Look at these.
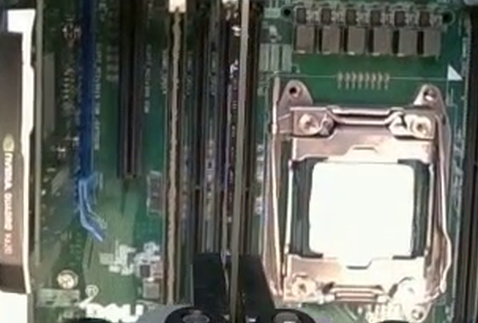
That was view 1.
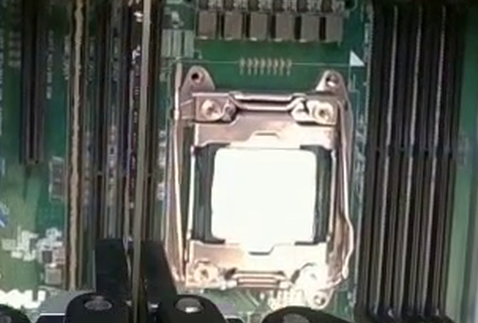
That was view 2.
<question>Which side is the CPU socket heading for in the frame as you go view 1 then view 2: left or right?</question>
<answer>Left</answer>
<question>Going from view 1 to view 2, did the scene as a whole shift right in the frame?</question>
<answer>No</answer>
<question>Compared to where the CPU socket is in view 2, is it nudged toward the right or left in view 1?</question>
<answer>Right</answer>
